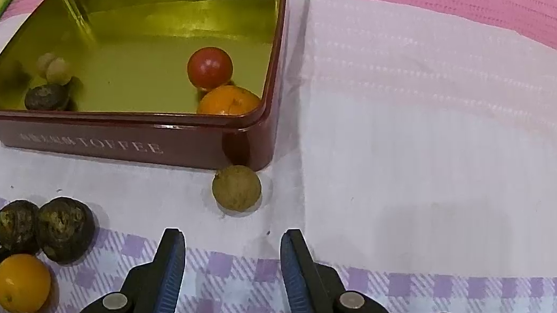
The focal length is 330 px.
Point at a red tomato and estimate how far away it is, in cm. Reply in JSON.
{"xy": [208, 67], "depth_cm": 21.0}
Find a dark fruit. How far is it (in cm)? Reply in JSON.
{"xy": [66, 221], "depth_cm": 17.0}
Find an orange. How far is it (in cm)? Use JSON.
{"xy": [21, 279], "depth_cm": 14.4}
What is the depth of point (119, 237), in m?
0.184
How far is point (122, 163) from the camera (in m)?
0.211
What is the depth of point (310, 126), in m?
0.204
